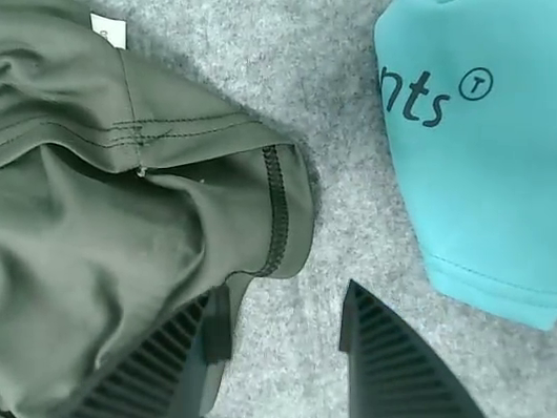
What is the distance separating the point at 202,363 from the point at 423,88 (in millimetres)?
120

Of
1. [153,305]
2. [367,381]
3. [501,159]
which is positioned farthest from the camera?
[153,305]

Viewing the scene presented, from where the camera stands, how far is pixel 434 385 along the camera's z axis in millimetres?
90

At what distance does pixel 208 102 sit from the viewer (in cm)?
19.3

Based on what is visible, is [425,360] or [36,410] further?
[36,410]

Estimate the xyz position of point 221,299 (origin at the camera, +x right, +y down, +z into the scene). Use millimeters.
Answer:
(-15, 24, 124)

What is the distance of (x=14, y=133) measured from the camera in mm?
181

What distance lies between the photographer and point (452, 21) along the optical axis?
161 mm

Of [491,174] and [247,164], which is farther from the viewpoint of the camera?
[247,164]

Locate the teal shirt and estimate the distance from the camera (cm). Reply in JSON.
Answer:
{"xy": [495, 187], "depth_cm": 17.1}

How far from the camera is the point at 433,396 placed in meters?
0.087

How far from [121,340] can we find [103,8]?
0.141 meters

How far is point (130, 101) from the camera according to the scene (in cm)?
18.1

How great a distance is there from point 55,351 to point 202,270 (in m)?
0.067

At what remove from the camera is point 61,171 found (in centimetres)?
17.1

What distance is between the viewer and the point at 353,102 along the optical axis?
200mm

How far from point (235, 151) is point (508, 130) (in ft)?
0.321

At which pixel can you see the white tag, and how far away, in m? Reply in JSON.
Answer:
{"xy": [108, 32], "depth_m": 0.201}

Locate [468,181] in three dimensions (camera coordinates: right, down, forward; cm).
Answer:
(6.8, -1.0, 17.4)

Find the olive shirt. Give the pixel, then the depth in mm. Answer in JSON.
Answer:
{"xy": [81, 239], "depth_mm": 176}
